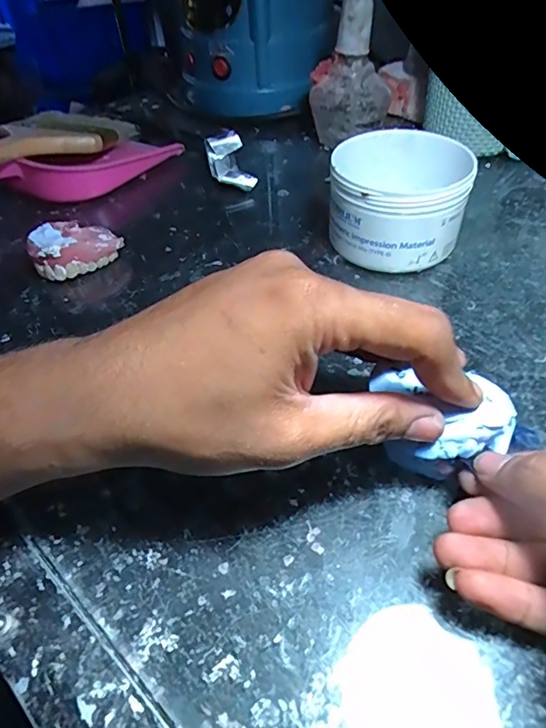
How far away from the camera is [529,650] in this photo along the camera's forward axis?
0.18 metres

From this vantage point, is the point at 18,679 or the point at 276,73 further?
the point at 276,73

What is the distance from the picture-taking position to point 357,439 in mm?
180

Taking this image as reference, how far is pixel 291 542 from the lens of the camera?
21.2cm

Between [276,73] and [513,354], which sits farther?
[276,73]

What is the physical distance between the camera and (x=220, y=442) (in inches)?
6.38

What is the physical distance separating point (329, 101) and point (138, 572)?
0.40 meters

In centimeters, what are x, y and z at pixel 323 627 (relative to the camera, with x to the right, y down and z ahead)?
(1.9, 10.0, 18.8)

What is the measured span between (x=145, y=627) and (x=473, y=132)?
0.45 m

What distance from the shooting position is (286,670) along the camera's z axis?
178mm

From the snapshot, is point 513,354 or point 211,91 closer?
point 513,354

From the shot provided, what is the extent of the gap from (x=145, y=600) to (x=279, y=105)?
0.48 metres

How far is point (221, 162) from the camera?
43.9cm

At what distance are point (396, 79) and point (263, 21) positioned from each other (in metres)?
0.14

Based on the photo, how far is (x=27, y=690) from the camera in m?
0.18

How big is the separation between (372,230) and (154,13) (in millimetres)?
676

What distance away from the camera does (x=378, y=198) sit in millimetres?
297

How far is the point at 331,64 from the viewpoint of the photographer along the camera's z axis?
433 millimetres

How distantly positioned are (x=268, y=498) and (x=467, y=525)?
8.4cm

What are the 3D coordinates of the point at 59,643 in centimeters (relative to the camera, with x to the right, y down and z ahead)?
(-8.1, 10.7, 18.9)

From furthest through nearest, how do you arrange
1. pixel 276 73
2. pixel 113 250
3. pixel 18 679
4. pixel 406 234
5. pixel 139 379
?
pixel 276 73 → pixel 113 250 → pixel 406 234 → pixel 18 679 → pixel 139 379

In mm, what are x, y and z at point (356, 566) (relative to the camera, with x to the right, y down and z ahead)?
(34, 83, 203)

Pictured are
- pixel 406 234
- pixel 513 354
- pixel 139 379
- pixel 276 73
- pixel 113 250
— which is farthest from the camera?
pixel 276 73
